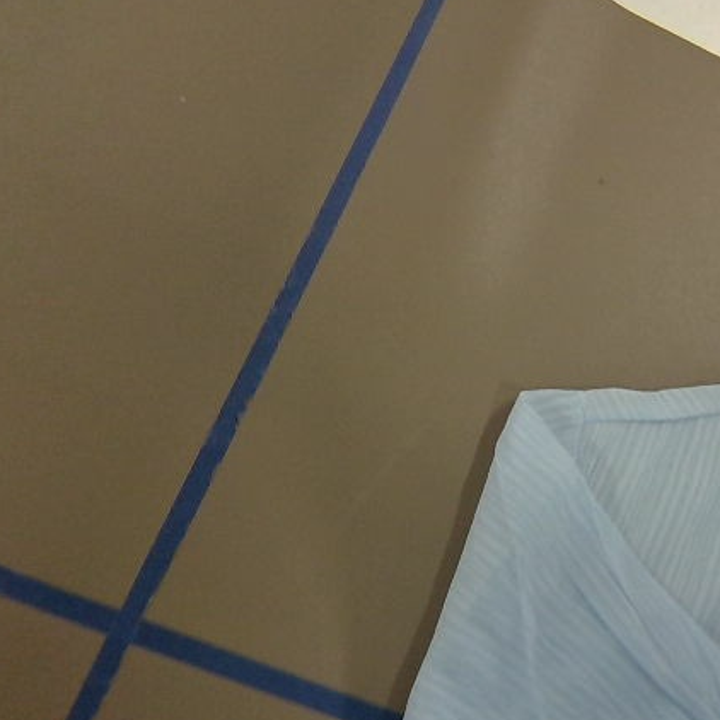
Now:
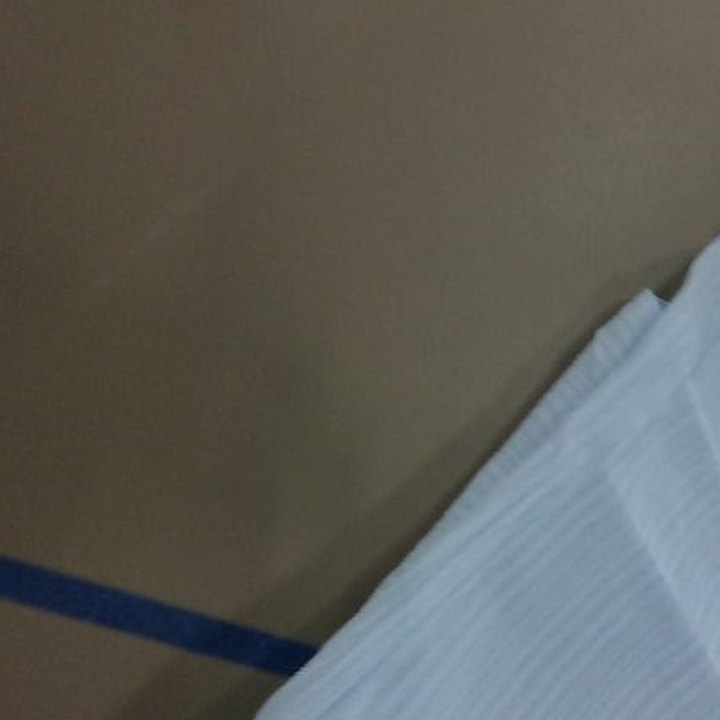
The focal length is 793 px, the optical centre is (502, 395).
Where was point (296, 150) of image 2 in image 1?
[476, 395]
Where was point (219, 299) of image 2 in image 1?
[431, 499]
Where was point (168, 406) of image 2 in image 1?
[402, 572]
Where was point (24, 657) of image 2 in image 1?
out of view
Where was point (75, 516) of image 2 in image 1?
[352, 644]
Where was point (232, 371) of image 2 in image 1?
[440, 546]
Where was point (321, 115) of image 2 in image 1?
[491, 368]
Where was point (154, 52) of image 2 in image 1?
[389, 342]
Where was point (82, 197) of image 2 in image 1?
[351, 440]
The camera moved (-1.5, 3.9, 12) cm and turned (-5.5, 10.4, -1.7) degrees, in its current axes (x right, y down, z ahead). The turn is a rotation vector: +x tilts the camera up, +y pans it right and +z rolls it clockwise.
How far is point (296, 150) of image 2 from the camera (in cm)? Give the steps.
In image 1: (476, 395)
Lens distortion: small
Without the rotation = (476, 395) rotated by (5.5, -10.4, 1.7) degrees = (330, 315)
Parallax in y = 315 - 150 = 165 px
Pixels from centre = 315 - 395 = -80 px
Depth = (focal length * move down - pixels from centre * move ahead) / parallax = (793 * 3.9 - (-80) * 12) / 165 = (3092.7 - (-960)) / 165 = 4052.7 / 165 = 24.6 cm
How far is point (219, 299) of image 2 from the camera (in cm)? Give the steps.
In image 1: (431, 499)
Lens distortion: small
Without the rotation = (431, 499) rotated by (5.5, -10.4, 1.7) degrees = (281, 420)
Parallax in y = 420 - 299 = 121 px
Pixels from centre = 420 - 395 = 25 px
Depth = (focal length * move down - pixels from centre * move ahead) / parallax = (793 * 3.9 - 25 * 12) / 121 = (3092.7 - 300) / 121 = 2792.7 / 121 = 23.1 cm
